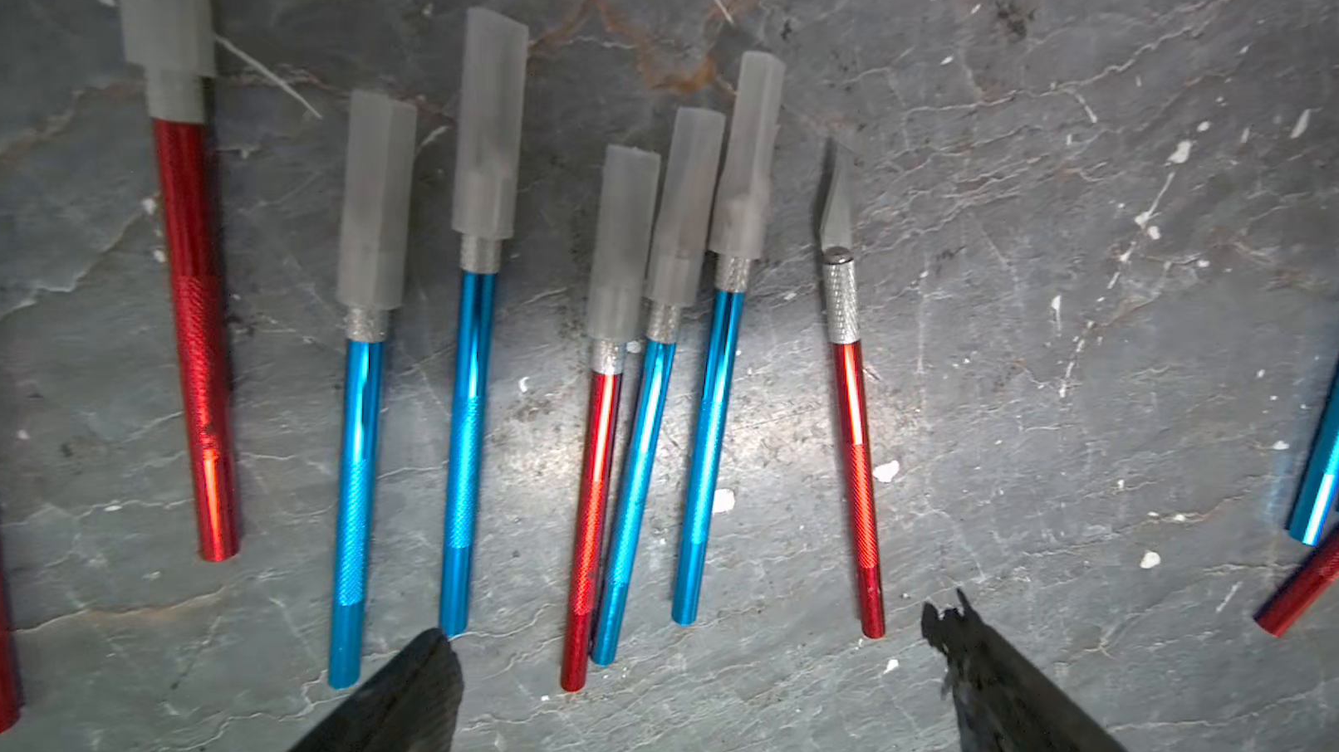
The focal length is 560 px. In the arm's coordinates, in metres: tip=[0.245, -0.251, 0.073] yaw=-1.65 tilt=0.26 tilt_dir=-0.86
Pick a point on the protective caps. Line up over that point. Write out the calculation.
Protective caps: at (488, 127)
Spot straight below the gripper: (666, 484)
Gap right in the picture: about -0.035 m
Gap up in the picture: about 0.085 m
Picture right, in the arm's axes = (cos(yaw), sin(yaw)) = (cos(-1.65), sin(-1.65)) = (-0.079, -0.997)
Picture up, in the arm's axes = (-sin(yaw), cos(yaw)) = (0.997, -0.079)
Move = gap right * picture right + gap up * picture up = -0.035 * (-0.079, -0.997) + 0.085 * (0.997, -0.079) = (0.088, 0.028) m
New position = tip + move = (0.245, -0.251) + (0.088, 0.028) = (0.333, -0.223) m
Distance to move = sqrt(0.088^2 + 0.028^2) = 0.092 m
Already lined up (within 0.02 m)? 0.092 >= 0.02, so no
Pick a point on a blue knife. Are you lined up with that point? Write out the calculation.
Blue knife: at (708, 437)
Spot straight below the gripper: (666, 484)
Gap right in the picture: about 0.011 m
Gap up in the picture: about 0.015 m
Picture right, in the arm's axes = (cos(yaw), sin(yaw)) = (cos(-1.65), sin(-1.65)) = (-0.079, -0.997)
Picture up, in the arm's axes = (-sin(yaw), cos(yaw)) = (0.997, -0.079)
Move = gap right * picture right + gap up * picture up = 0.011 * (-0.079, -0.997) + 0.015 * (0.997, -0.079) = (0.014, -0.012) m
New position = tip + move = (0.245, -0.251) + (0.014, -0.012) = (0.259, -0.263) m
Distance to move = sqrt(0.014^2 + (-0.012)^2) = 0.018 m
Lined up (within 0.02 m)? 0.018 < 0.02, so yes
